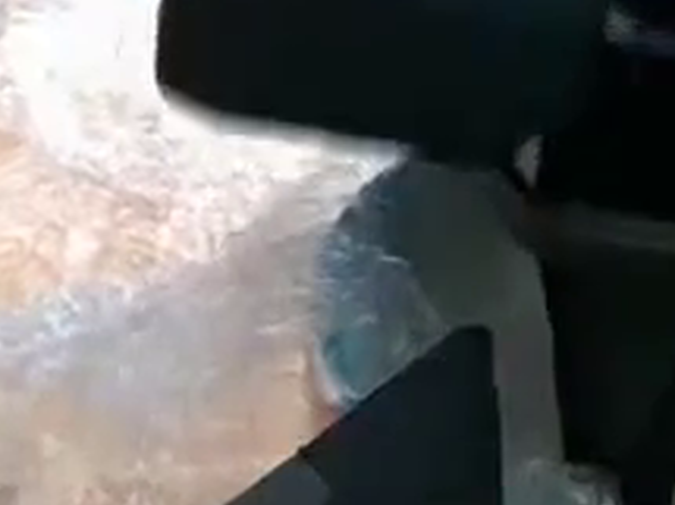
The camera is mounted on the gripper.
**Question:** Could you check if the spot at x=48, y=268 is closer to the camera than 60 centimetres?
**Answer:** yes

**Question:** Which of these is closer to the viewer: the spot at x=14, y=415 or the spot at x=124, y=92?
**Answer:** the spot at x=14, y=415

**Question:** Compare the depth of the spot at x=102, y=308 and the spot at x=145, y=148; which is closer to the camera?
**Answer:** the spot at x=102, y=308

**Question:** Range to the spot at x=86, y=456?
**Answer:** 21.0 centimetres

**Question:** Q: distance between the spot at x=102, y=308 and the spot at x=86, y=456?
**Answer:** 3.8 centimetres

